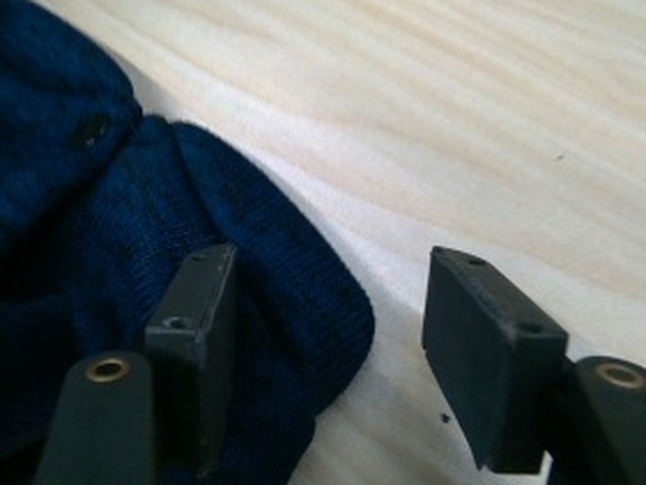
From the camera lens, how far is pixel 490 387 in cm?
7.4

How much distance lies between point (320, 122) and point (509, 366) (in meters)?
0.097

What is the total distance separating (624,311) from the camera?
12.2 cm

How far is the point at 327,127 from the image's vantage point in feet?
0.479

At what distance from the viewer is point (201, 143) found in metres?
0.116

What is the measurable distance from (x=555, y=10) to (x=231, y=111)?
10.5 cm

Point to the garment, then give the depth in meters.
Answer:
(26,258), 0.107 meters

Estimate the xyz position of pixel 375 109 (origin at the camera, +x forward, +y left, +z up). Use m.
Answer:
(0.148, -0.015, 0.039)

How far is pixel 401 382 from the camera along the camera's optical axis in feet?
0.385

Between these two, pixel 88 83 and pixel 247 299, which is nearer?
pixel 247 299

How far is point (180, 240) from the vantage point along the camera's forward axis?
9.5cm

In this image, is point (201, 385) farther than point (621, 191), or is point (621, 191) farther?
point (621, 191)

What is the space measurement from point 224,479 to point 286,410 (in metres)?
0.015

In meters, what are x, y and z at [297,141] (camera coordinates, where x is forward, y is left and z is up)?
(0.144, 0.008, 0.029)

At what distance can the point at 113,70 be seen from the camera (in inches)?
5.01

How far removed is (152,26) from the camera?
165mm

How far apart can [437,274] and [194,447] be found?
0.051 m

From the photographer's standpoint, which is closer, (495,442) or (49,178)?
(495,442)

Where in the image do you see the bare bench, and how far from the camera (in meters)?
(543,120), 0.144 meters
